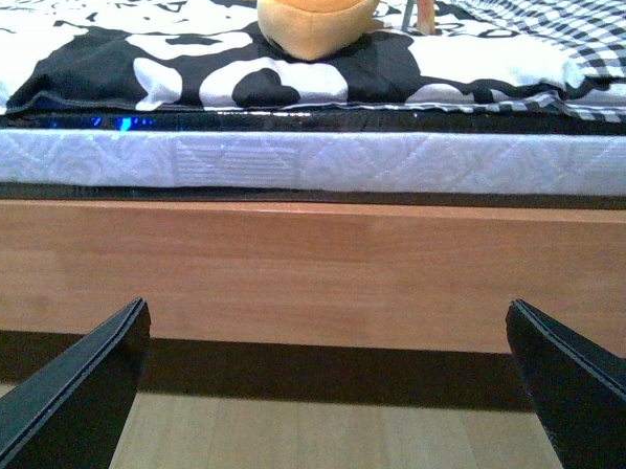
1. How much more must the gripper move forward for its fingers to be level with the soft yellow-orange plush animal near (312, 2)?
12.0 in
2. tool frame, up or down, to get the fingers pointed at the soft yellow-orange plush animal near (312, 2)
up
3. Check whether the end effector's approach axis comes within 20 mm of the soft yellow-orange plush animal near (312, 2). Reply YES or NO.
NO
